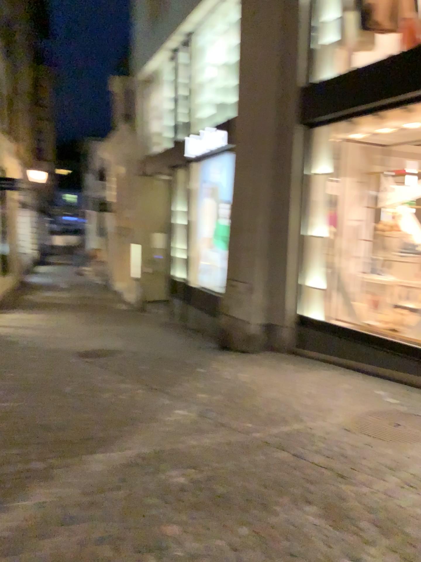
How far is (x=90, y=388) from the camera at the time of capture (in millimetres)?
4699

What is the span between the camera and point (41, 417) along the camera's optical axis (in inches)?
151

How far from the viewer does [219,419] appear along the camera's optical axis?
380 cm

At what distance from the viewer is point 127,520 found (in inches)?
90.5

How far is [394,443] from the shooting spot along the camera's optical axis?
10.8 feet

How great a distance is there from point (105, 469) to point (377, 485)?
162 cm

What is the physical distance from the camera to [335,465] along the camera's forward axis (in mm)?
2945

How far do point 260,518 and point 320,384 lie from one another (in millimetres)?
2492

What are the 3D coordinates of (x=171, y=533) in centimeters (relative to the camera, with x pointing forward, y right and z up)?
(219, -18, -121)

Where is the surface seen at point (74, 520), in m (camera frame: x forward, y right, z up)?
(2.29, -0.66, -1.20)

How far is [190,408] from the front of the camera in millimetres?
4094

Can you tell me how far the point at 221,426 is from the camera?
3.65 m

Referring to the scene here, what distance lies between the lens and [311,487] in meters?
2.66

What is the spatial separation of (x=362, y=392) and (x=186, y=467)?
2.15 m

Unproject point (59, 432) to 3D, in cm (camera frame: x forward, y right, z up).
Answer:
(350, -113, -118)
